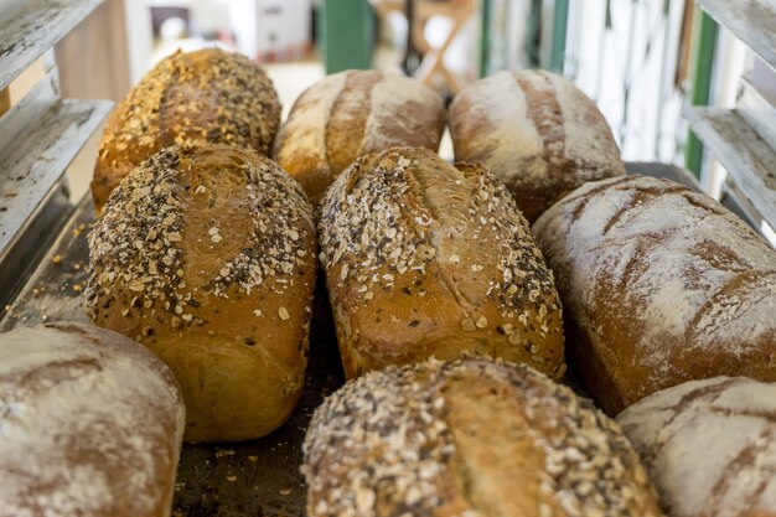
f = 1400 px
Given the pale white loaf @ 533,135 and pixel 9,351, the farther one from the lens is the pale white loaf @ 533,135.
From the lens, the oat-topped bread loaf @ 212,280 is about 816mm away.
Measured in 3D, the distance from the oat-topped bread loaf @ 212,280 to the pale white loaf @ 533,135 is 294mm.
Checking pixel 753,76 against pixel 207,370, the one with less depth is pixel 207,370.
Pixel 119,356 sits 745mm from the camera.
